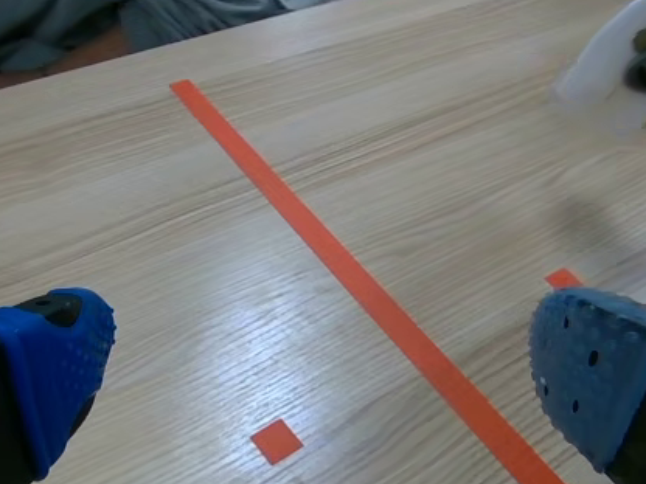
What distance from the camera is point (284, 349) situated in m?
0.344

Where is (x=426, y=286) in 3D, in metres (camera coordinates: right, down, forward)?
(0.064, 0.028, 0.389)

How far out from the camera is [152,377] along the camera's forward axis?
323mm

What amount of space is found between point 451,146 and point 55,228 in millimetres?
303

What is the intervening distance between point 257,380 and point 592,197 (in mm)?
291

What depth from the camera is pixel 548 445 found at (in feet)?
1.043

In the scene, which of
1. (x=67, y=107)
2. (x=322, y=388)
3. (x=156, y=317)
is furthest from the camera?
(x=67, y=107)

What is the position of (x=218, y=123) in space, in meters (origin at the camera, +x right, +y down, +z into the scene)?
(-0.084, -0.094, 0.491)

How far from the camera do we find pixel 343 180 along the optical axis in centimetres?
45.4

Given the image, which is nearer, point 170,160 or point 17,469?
point 17,469

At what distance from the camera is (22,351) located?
0.087 metres

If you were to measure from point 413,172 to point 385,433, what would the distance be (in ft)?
0.718

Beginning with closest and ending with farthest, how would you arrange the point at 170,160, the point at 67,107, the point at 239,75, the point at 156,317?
the point at 156,317 → the point at 170,160 → the point at 67,107 → the point at 239,75

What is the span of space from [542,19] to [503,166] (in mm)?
261

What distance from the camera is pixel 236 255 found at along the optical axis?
0.393 m

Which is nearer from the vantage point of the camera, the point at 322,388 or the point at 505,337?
the point at 322,388

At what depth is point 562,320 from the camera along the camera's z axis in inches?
4.28

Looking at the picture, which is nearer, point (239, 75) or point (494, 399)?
point (494, 399)

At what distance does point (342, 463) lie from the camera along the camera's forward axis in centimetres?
29.9

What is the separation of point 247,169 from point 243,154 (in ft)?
0.063

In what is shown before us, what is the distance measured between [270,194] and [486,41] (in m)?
0.313

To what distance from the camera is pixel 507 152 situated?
49.6 cm

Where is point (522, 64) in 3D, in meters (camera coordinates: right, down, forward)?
(0.184, -0.164, 0.596)
